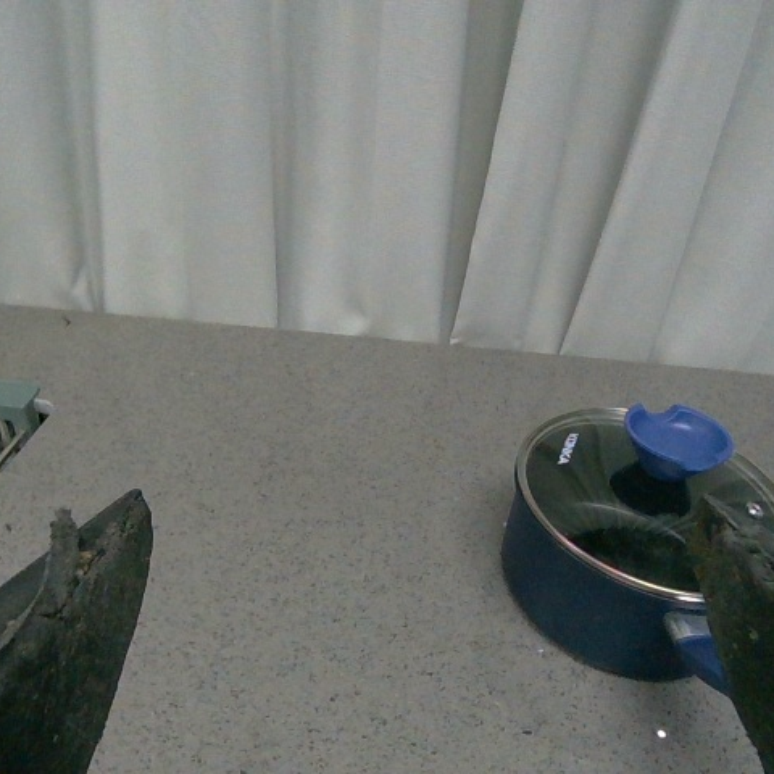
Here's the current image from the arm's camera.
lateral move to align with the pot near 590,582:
5 inches to the right
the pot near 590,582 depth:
14 inches
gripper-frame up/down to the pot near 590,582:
8 inches down
